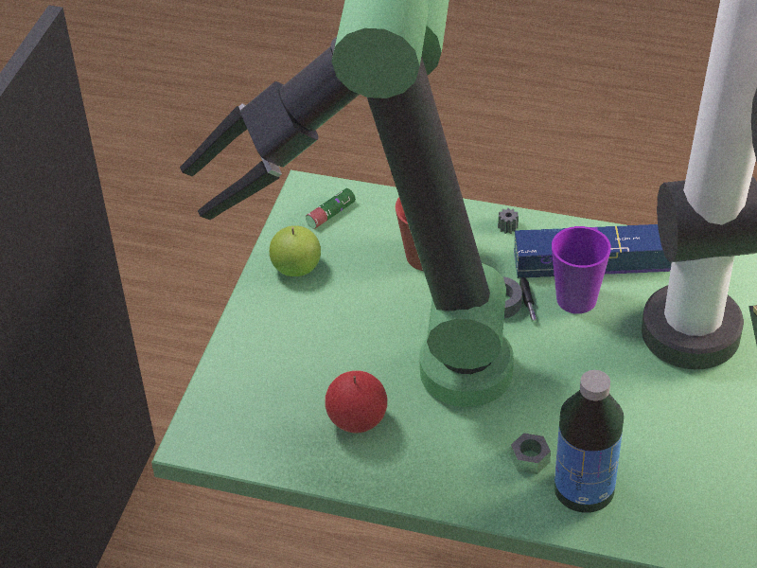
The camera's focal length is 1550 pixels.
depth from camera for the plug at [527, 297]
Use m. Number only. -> 1.88
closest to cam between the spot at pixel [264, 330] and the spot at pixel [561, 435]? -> spot at pixel [561, 435]
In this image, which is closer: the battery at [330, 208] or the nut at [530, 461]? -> nut
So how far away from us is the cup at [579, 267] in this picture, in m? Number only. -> 1.80
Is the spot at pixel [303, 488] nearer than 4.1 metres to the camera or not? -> yes
